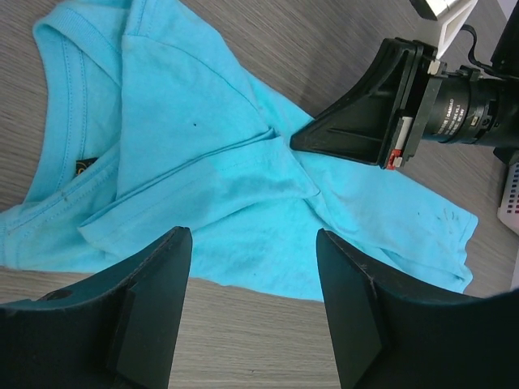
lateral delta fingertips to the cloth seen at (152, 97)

Close to 71 mm to the left.

